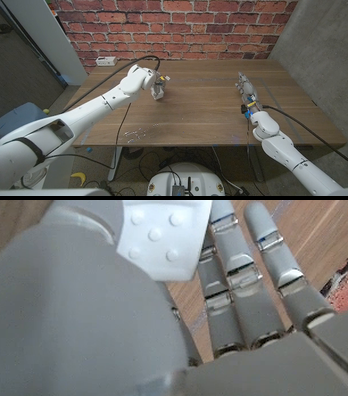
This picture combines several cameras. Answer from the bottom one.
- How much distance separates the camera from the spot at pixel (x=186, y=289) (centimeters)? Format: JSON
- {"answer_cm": 28.0}
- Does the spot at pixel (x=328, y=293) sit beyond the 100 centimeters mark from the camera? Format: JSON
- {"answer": false}
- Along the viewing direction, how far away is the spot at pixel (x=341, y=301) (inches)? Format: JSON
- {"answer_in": 17.7}
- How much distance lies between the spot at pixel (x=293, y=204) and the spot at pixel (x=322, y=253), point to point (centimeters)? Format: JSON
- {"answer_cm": 14.6}
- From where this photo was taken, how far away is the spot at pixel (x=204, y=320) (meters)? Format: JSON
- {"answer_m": 0.331}
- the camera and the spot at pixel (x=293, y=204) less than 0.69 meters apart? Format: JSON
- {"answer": true}
